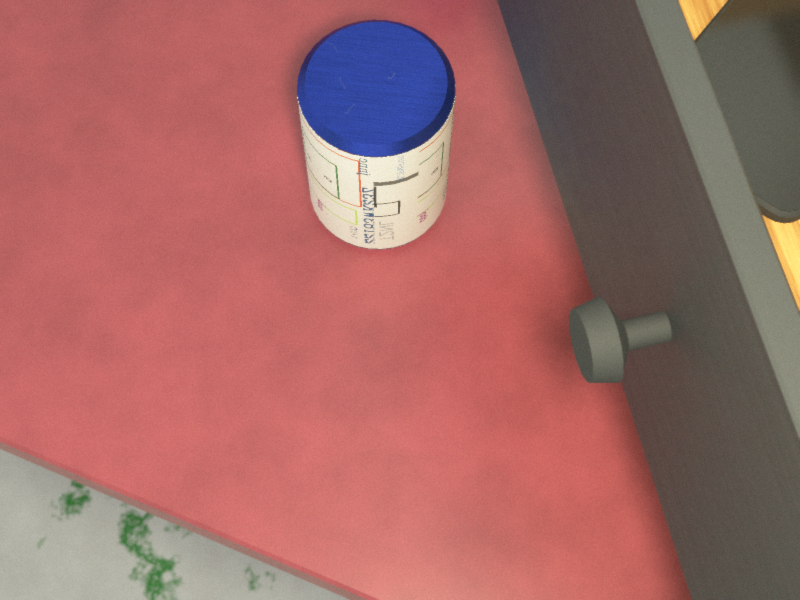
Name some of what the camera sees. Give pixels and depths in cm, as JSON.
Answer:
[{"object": "can", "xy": [377, 131], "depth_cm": 56.2}]

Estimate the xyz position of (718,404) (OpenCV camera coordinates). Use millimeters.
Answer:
(92, 30, 358)

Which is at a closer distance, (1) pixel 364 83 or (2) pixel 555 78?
(2) pixel 555 78

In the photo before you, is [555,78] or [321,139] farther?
[321,139]

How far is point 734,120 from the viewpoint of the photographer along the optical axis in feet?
1.611

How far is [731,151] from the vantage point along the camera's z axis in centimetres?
33.3

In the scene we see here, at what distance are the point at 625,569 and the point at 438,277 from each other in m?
0.177

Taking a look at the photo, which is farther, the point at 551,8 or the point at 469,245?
the point at 469,245

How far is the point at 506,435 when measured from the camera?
2.043 ft

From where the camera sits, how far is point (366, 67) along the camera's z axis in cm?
57.5

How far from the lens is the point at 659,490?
44.0 cm

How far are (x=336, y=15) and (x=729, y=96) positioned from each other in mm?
291

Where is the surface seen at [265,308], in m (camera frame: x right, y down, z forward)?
(-0.070, 0.004, 0.648)

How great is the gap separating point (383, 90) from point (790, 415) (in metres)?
0.310

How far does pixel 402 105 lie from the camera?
0.567m

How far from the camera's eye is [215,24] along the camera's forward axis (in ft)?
2.342

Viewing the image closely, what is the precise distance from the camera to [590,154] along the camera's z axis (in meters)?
0.433

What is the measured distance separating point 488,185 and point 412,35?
4.74 inches
